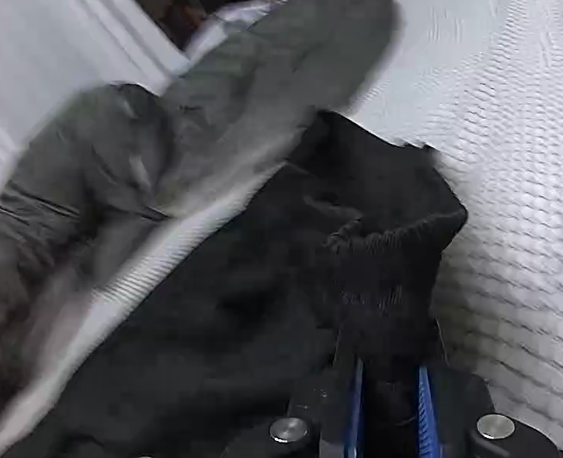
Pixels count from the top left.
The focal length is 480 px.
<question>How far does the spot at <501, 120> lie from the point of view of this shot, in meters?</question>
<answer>0.279</answer>
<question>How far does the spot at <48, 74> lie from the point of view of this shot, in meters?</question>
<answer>1.710</answer>
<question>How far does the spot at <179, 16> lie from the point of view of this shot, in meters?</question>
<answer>2.852</answer>
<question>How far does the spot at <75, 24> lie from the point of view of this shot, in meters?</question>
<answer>1.613</answer>
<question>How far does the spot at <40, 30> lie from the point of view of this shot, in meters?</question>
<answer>1.614</answer>
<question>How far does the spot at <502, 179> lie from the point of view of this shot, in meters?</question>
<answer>0.234</answer>
